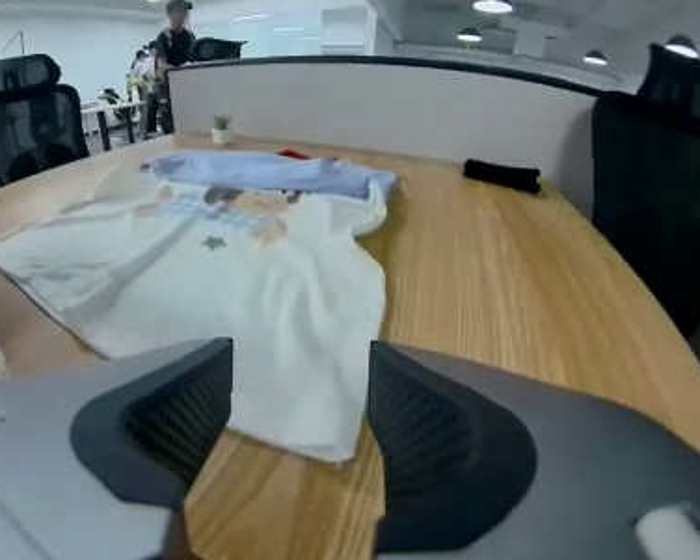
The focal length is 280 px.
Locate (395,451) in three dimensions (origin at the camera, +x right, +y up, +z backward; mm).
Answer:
(15, -55, -89)

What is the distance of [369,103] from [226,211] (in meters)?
0.524

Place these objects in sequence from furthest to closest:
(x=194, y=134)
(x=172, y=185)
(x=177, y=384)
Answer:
(x=194, y=134)
(x=172, y=185)
(x=177, y=384)

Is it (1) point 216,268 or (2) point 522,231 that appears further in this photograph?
(2) point 522,231

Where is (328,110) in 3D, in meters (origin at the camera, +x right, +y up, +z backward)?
(-0.048, 0.461, -0.677)

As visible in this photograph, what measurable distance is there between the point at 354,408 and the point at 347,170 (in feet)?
1.465

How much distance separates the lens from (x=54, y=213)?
29.2 cm

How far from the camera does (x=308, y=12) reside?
3605mm

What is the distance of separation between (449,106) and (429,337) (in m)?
0.626

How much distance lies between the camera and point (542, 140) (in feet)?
1.958

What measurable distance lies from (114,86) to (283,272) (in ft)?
22.697

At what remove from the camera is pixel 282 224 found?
0.335 meters

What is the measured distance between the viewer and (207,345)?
9.2 cm

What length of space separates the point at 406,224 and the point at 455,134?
43.3 cm

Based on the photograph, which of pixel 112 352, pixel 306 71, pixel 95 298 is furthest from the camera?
pixel 306 71

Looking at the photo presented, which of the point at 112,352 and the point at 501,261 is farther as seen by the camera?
the point at 501,261

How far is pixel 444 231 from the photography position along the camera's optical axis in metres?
0.377

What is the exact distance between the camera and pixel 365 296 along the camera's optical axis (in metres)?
0.249

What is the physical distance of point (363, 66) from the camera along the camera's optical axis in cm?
58.6

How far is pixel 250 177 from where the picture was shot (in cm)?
44.1

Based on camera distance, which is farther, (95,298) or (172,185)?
(172,185)

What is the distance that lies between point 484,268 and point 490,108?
51.7 centimetres

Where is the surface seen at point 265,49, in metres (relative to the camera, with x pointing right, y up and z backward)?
(-1.578, 4.518, -4.164)
